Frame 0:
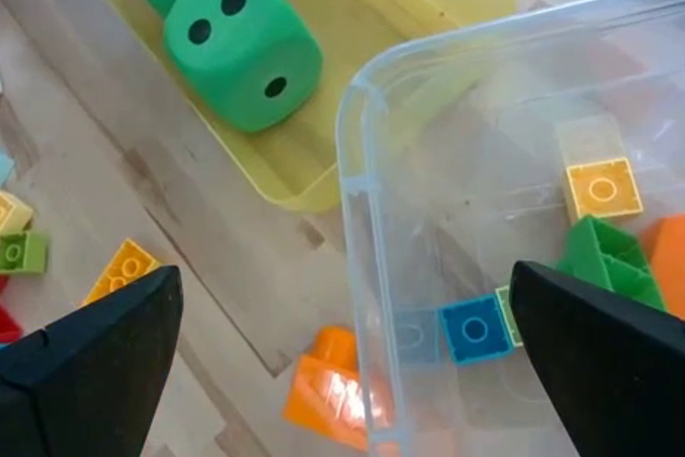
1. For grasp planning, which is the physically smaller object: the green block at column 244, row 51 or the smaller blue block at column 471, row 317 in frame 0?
smaller blue block
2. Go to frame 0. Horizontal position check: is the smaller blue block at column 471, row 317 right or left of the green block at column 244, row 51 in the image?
right
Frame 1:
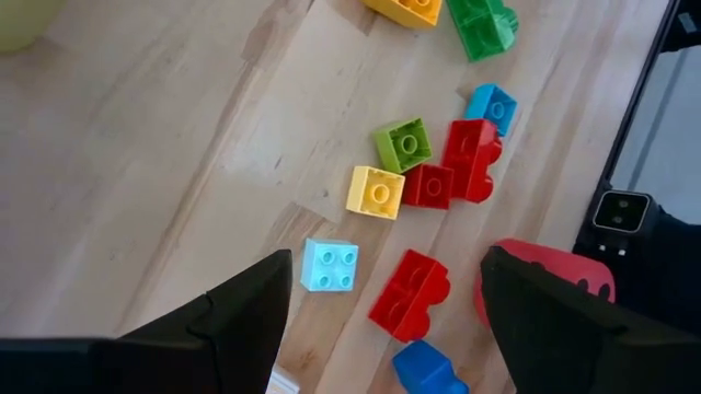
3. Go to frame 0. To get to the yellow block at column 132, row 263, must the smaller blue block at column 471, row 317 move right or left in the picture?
left
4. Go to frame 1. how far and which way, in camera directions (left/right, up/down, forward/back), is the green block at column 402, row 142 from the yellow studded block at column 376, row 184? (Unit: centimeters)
1.8 to the right, 2.9 up, 0.2 forward
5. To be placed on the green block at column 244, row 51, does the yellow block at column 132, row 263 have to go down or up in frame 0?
up
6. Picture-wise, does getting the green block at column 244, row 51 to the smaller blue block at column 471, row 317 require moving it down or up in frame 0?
down
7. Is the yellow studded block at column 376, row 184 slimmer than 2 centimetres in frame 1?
No.
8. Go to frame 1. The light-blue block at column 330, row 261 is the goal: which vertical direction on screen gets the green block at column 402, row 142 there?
down
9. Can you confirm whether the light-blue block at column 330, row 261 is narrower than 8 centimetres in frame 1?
Yes.
